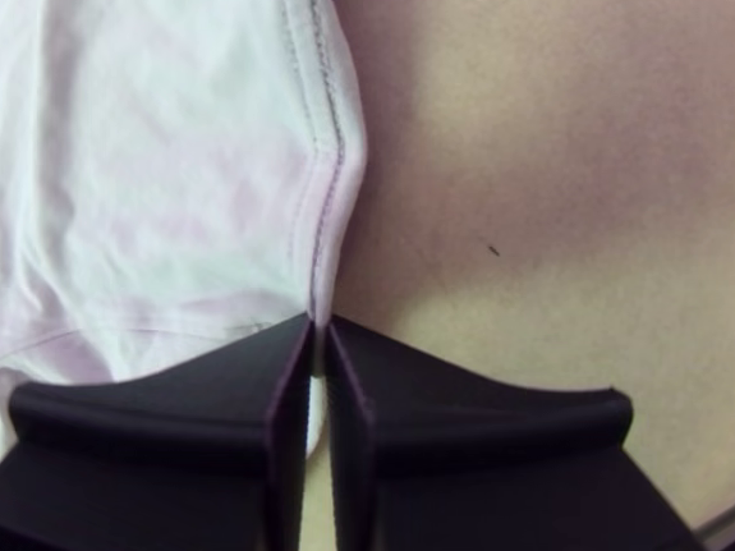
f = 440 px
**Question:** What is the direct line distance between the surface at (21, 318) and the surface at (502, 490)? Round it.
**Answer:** 20cm

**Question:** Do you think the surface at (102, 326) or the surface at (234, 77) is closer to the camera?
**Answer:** the surface at (234, 77)

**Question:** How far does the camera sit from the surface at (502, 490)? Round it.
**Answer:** 4cm

